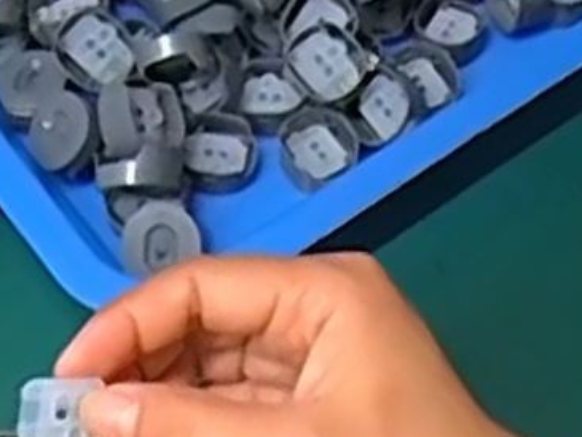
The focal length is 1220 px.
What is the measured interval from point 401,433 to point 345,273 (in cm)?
4.1

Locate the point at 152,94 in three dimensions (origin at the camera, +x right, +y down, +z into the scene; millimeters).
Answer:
(-46, -41, 405)

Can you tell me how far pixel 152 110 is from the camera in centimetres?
40.6

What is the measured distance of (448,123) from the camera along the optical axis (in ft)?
1.373

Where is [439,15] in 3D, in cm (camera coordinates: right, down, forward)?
(5.5, -7.5, 45.0)

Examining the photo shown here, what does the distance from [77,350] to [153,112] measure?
12.6 cm

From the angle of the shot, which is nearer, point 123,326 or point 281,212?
point 123,326

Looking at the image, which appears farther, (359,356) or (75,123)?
(75,123)

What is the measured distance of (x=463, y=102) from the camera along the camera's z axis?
427mm

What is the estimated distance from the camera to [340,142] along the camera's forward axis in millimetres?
420

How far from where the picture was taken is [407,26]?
44.4 cm

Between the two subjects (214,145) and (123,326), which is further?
(214,145)

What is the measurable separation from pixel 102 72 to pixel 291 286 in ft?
0.526

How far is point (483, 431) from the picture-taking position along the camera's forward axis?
29.8 cm

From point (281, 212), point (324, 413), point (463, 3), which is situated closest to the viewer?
point (324, 413)

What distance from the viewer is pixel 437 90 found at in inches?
17.04

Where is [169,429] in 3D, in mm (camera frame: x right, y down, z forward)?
(-28, 49, 284)

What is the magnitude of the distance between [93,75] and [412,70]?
4.46 inches

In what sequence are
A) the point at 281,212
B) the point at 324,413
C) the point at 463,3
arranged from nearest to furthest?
the point at 324,413 < the point at 281,212 < the point at 463,3

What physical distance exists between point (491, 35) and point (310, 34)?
0.252ft

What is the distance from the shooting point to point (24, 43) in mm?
443

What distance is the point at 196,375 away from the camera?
33.0 cm

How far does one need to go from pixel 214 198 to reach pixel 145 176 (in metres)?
0.039
